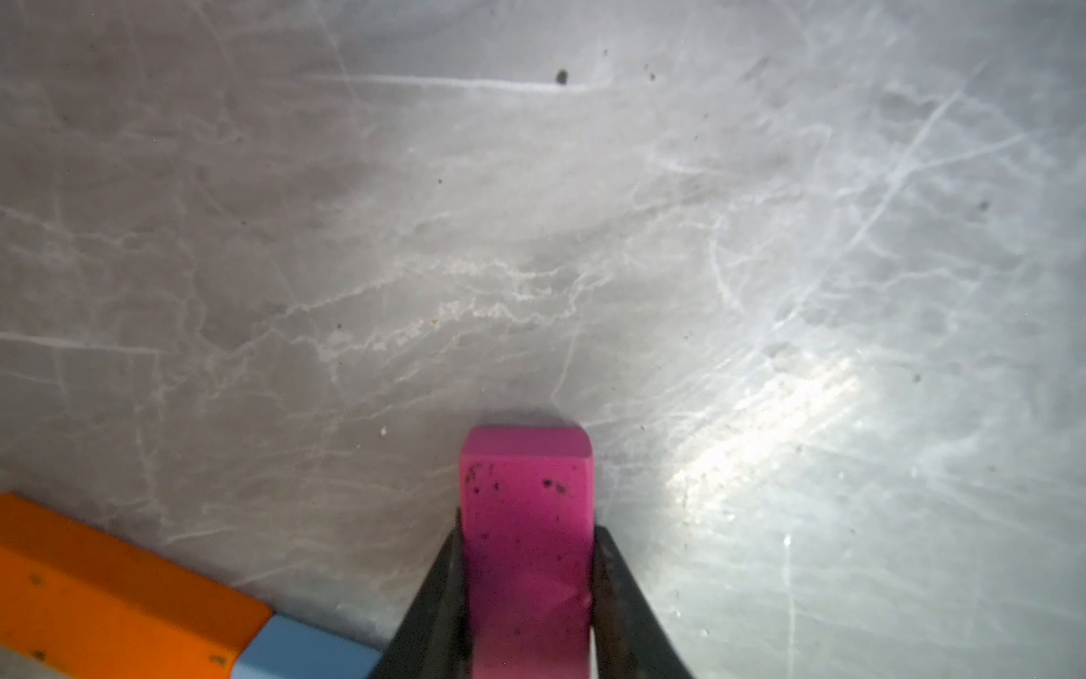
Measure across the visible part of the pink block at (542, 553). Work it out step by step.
Physical span ≈ 2.8 cm
Edge pixels: (464, 553), (591, 553)
Apparent span = 591 - 464 = 127 px
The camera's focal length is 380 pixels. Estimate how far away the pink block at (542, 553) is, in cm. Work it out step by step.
Distance from the camera = focal length * physical span / apparent span = 380 * 2.8 / 127 = 8.4 cm
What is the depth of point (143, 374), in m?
0.103
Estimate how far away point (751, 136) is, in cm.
8.0
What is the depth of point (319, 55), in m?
0.086
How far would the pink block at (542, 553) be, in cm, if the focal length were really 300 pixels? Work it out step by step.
Distance from the camera = focal length * physical span / apparent span = 300 * 2.8 / 127 = 6.6 cm
